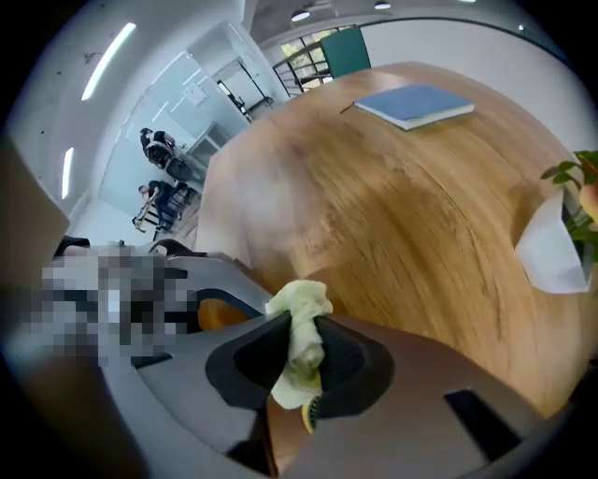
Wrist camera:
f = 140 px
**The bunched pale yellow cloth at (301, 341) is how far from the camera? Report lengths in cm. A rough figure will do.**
9

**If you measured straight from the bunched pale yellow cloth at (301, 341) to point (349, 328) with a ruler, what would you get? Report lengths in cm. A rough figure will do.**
4

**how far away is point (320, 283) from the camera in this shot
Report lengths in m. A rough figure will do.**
0.11

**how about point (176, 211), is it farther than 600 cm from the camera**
no

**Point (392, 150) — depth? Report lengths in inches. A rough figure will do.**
6

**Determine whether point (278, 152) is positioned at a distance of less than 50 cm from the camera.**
yes

